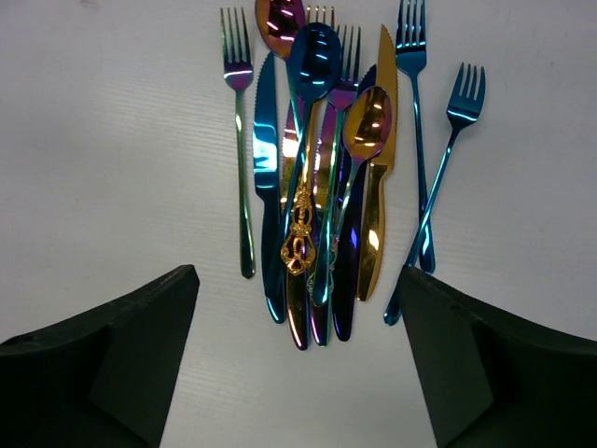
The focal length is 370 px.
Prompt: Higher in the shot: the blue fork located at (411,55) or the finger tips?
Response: The blue fork located at (411,55).

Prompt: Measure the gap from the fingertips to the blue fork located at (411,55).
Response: 22.2 centimeters.

